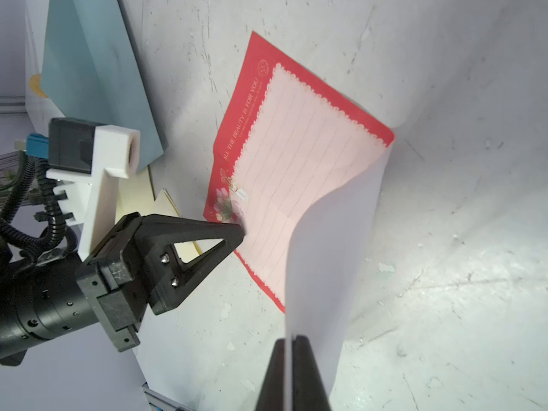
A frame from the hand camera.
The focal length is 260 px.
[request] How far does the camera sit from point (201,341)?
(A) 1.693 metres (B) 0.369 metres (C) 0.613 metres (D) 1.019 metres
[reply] (B) 0.369 metres
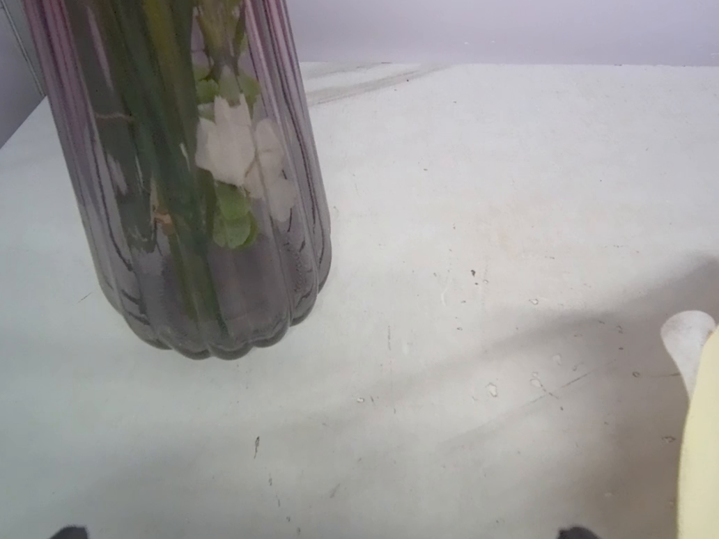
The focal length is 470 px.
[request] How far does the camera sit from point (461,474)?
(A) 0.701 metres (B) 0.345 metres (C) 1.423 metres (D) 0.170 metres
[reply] (D) 0.170 metres
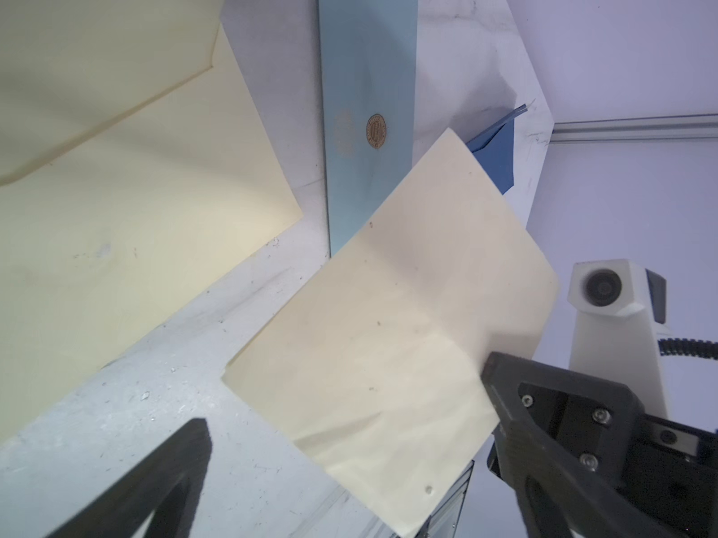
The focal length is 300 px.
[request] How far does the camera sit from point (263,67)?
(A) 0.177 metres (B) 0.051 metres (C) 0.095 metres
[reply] (A) 0.177 metres
